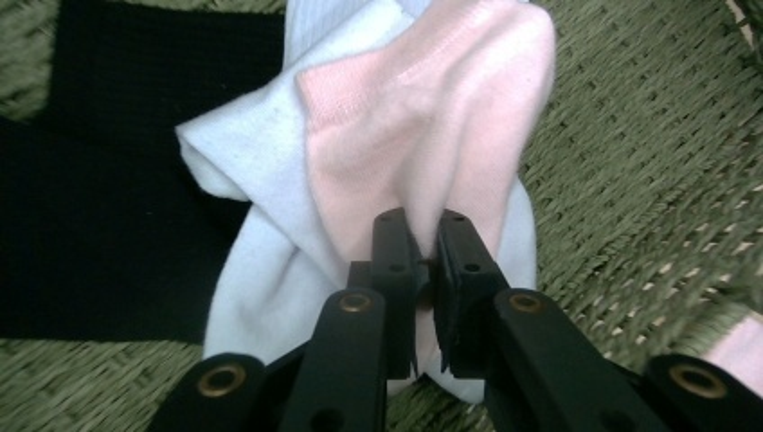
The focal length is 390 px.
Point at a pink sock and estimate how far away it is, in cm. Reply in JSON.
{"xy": [425, 107], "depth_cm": 10.0}
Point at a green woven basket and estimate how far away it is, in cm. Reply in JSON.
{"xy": [643, 166], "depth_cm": 18.7}
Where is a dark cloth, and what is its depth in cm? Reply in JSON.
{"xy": [117, 236], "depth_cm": 12.6}
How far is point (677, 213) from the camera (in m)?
0.178
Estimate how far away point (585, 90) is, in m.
0.182
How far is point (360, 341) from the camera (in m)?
0.061
